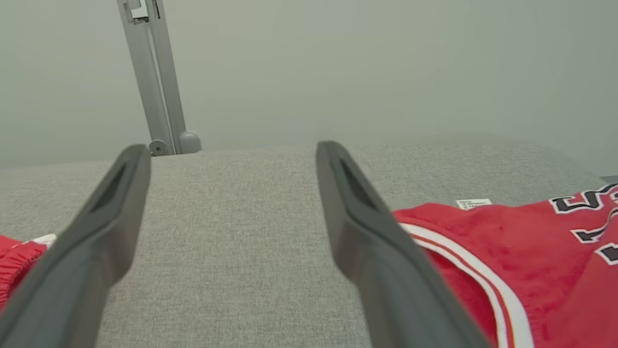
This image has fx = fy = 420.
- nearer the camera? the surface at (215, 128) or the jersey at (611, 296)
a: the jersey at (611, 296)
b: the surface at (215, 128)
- a: the jersey at (611, 296)
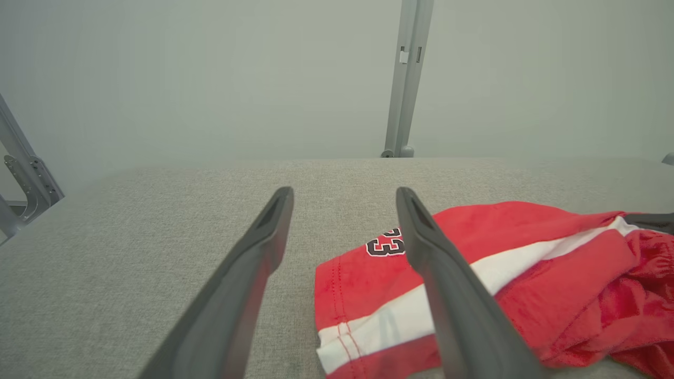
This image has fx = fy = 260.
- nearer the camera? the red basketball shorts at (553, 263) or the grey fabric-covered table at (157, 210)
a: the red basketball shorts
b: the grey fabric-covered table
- a: the red basketball shorts
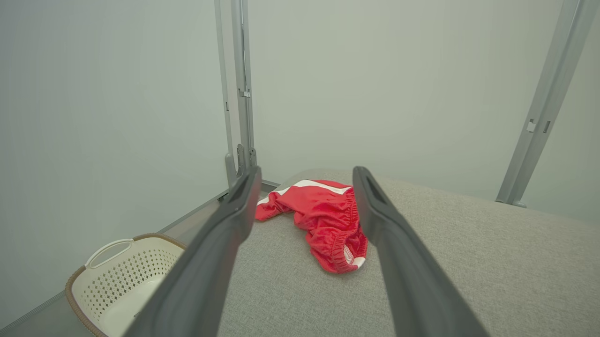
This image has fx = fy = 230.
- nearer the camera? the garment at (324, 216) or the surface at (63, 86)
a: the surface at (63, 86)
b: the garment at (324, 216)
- b: the garment at (324, 216)
